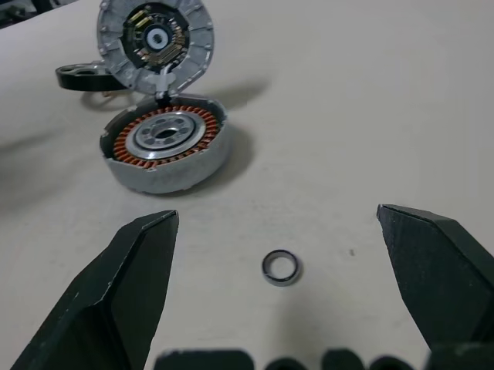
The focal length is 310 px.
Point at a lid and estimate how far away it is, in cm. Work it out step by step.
Position in the image: (157, 44)
Endpoints: (99, 47), (213, 47)
Size in pixels = 213 − 99 = 114 px
True size ≈ 8.9 cm
Distance = focal length × true size / size in pixels = 310 × 8.9 / 114 = 24.2 cm
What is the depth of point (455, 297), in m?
0.067
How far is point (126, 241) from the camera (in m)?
0.074
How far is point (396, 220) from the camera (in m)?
0.091
